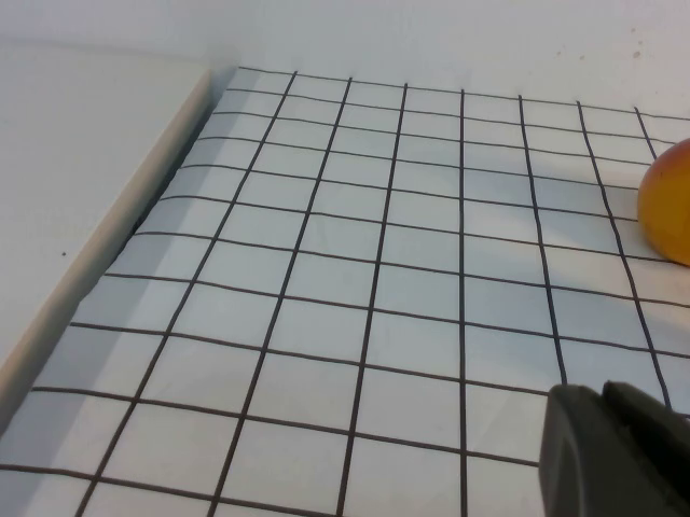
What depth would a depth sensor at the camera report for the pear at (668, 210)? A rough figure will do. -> ~0.35 m
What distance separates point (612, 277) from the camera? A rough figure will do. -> ~0.35 m
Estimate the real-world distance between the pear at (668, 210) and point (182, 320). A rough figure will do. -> ~0.25 m
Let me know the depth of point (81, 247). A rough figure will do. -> ~0.33 m
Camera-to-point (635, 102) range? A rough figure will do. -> ~0.49 m
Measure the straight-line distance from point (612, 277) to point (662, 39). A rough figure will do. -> ~0.22 m
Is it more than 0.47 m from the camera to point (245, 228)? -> Nope
